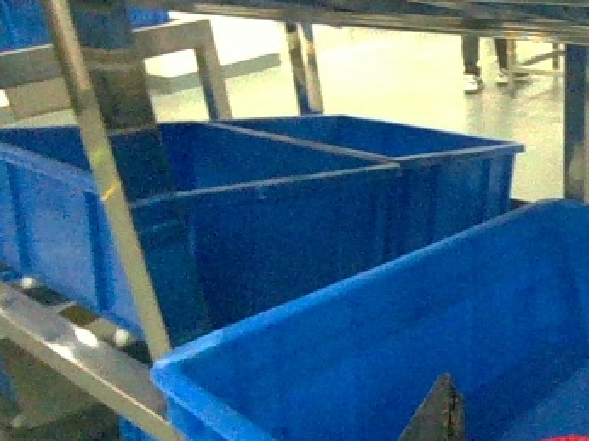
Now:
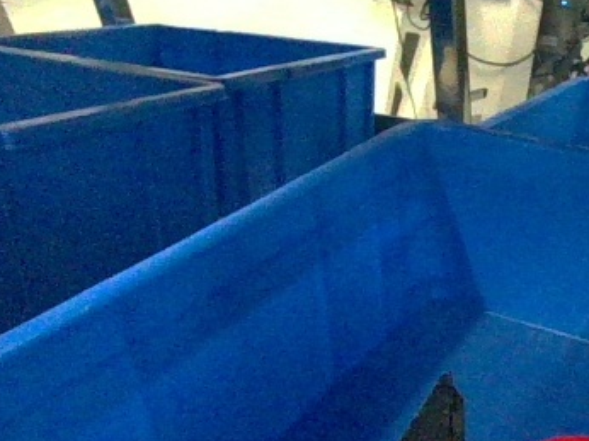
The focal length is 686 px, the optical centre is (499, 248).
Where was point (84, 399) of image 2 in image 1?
[321, 354]
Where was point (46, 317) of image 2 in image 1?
[310, 297]
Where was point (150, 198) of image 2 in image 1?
[337, 246]
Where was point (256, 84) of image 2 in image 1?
[421, 166]
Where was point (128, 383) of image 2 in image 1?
[345, 351]
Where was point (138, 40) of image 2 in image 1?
[330, 126]
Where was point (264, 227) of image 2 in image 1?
[438, 261]
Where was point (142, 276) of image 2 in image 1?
[363, 280]
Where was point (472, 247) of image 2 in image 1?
[584, 302]
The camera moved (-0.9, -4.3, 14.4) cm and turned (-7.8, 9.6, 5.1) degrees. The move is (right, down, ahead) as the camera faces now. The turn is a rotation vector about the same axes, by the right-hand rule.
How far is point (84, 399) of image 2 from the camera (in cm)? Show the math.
Match in image 1: (321, 354)
Lens distortion: small
With the camera's turn undone = (321, 354) rotated by (7.8, -9.6, -5.1) degrees = (202, 284)
Disparity in x = 202 - 84 = 118 px
Pixels from centre = 202 - 499 = -297 px
Depth = (focal length * move right - pixels from centre * move ahead) / disparity = (686 * (-0.9) - (-297) * 14.4) / 118 = (-617.4 - (-4276.8)) / 118 = 3659.4 / 118 = 31.0 cm
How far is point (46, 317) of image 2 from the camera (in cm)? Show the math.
Match in image 1: (310, 297)
Lens distortion: small
With the camera's turn undone = (310, 297) rotated by (7.8, -9.6, -5.1) degrees = (181, 226)
Disparity in x = 181 - 46 = 135 px
Pixels from centre = 181 - 499 = -318 px
Depth = (focal length * move right - pixels from centre * move ahead) / disparity = (686 * (-0.9) - (-318) * 14.4) / 135 = (-617.4 - (-4579.2)) / 135 = 3961.8 / 135 = 29.3 cm
